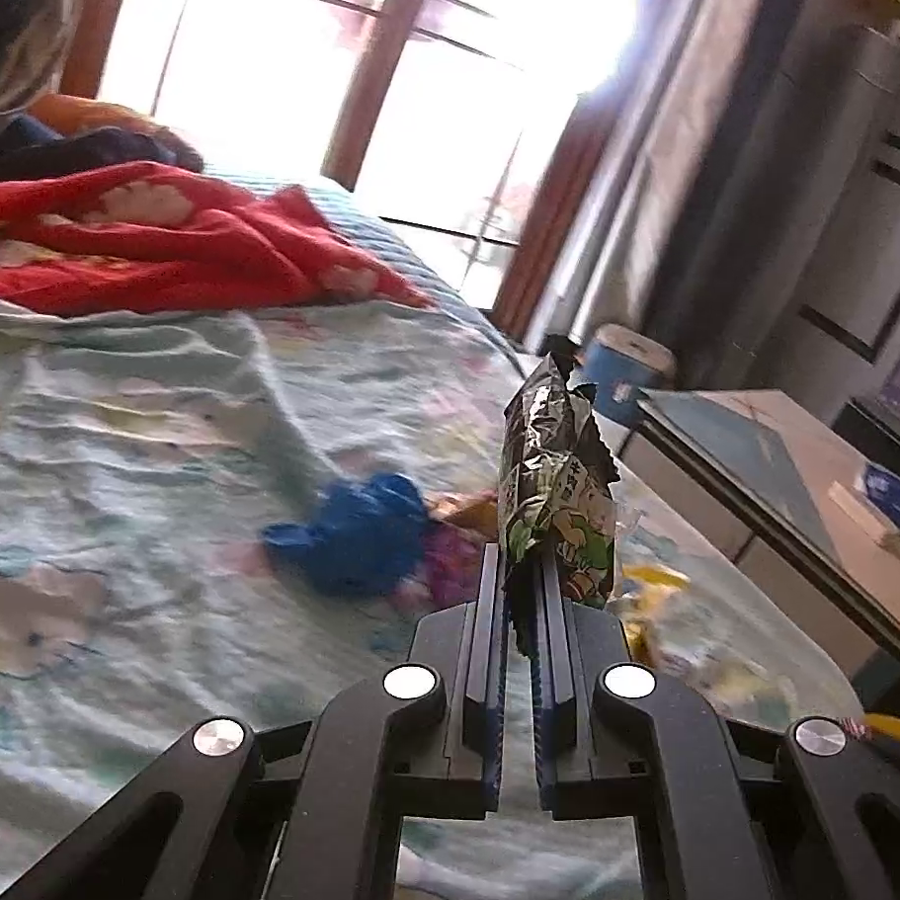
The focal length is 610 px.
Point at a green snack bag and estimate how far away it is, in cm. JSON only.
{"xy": [558, 472], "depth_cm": 12.1}
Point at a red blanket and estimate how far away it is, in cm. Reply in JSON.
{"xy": [129, 236], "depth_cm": 43.3}
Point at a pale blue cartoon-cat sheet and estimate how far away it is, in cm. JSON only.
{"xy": [31, 531], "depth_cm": 22.2}
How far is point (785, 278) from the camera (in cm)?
222.2
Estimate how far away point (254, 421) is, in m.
0.352
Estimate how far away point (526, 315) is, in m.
2.336
